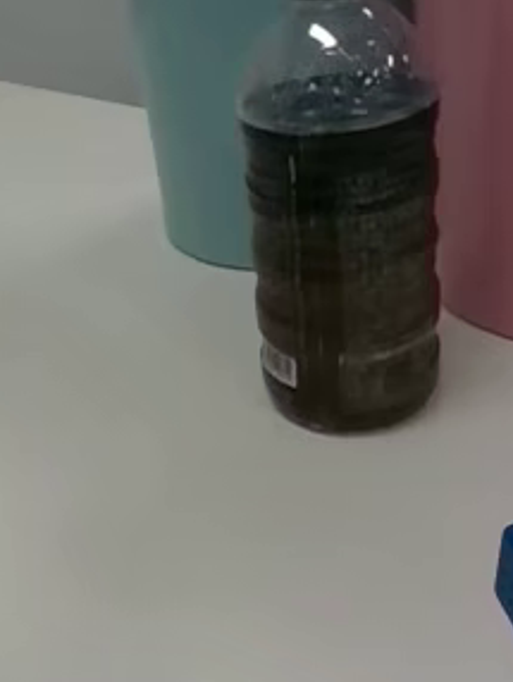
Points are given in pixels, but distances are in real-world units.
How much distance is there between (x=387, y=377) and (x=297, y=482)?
50 mm

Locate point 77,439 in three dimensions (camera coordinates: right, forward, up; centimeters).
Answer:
(-7.1, 36.9, -3.9)

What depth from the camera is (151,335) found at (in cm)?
43.6

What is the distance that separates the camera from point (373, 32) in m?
0.301

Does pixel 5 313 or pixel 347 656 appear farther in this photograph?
pixel 5 313

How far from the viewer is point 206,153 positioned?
46.2 cm

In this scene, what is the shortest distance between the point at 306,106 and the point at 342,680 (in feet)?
0.561

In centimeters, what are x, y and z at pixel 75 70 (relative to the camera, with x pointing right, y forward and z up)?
(-34.6, 174.7, 51.9)

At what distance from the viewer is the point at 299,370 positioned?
348mm

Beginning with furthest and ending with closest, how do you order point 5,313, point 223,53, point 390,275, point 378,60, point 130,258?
point 130,258
point 5,313
point 223,53
point 390,275
point 378,60

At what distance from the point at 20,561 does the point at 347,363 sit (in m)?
0.132

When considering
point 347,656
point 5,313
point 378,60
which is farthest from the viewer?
point 5,313

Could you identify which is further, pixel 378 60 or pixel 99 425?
pixel 99 425

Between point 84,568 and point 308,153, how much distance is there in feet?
0.502

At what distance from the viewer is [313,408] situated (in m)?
0.355

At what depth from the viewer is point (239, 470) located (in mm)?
345

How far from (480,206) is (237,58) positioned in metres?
0.129

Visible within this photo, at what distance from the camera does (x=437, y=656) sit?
0.880 feet

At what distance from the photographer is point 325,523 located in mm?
318

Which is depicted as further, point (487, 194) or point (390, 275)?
point (487, 194)

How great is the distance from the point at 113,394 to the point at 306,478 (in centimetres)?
9.9

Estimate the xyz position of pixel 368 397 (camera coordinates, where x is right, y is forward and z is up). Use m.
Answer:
(0.040, 0.348, -0.020)

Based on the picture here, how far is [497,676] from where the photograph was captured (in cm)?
26.2
